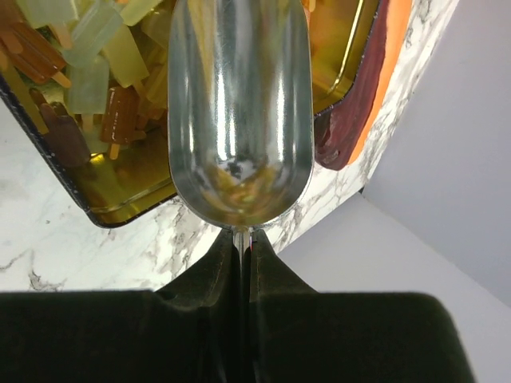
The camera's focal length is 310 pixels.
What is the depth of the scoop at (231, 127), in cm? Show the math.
Real size ≈ 5.5 cm
Endpoints: (168, 127), (311, 127)
Size in pixels = 311 − 168 = 143 px
Distance = focal length × real size ÷ size in pixels = 310 × 5.5 ÷ 143 = 11.9 cm
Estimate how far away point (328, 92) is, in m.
0.187
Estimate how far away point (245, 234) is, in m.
0.125
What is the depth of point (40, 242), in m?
0.178
